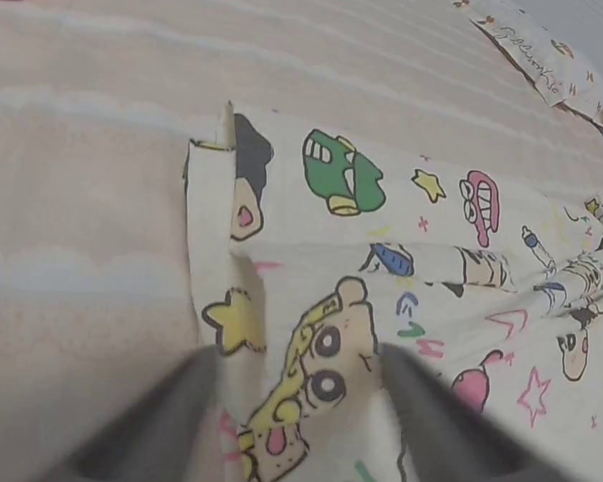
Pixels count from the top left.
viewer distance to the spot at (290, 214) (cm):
14.3
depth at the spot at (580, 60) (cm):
66.4
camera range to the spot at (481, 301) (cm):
14.6
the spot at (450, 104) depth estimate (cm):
32.7
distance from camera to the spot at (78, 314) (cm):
9.9
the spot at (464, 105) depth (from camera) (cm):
34.6
